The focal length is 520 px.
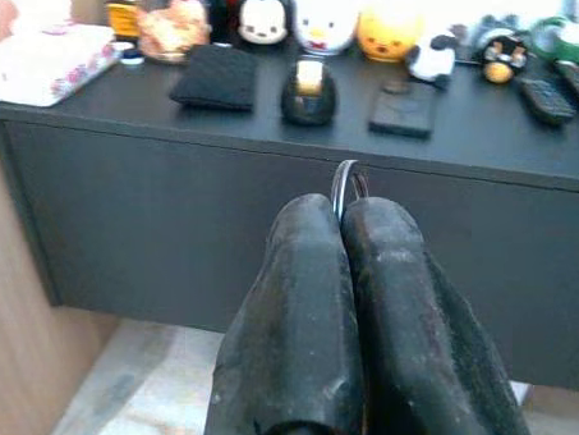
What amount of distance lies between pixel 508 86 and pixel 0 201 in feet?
2.422

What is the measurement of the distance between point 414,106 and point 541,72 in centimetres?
28.4

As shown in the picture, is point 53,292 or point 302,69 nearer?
point 302,69

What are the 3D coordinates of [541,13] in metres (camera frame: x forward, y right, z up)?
(0.851, 0.423, 0.343)

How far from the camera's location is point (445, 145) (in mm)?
605

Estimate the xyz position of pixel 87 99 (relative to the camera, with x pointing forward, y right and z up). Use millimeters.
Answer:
(669, -259, 152)

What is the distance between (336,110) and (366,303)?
1.947 ft

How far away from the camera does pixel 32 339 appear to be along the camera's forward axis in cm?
81.7

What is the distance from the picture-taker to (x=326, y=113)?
2.055 feet

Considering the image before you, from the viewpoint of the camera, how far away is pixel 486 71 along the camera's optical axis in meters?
0.779

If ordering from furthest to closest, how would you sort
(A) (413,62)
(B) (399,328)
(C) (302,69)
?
(A) (413,62), (C) (302,69), (B) (399,328)

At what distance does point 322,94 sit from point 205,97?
14.8 centimetres

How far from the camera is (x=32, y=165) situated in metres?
0.681

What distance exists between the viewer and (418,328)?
0.060m

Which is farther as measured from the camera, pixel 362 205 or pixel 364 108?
pixel 364 108

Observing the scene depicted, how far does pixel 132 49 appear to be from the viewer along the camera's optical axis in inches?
31.35

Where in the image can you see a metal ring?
(343, 177)

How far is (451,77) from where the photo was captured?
0.784 m
